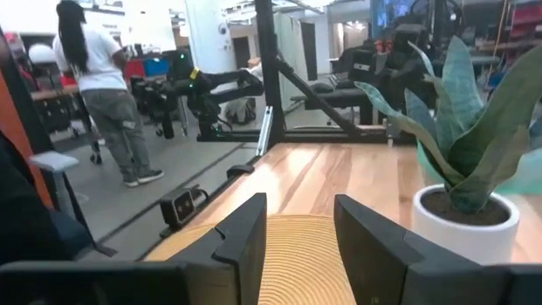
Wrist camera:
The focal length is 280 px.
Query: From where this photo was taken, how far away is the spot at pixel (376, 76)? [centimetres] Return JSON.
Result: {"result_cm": 55.5}
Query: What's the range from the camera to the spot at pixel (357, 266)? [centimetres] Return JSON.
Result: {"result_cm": 8.3}
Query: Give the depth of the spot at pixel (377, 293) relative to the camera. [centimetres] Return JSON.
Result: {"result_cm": 7.0}
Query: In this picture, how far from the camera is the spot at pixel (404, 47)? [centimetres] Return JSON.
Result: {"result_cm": 54.0}
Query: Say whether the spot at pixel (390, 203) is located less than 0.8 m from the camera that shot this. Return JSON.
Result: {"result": true}
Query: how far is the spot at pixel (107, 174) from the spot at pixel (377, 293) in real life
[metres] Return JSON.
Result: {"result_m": 3.780}
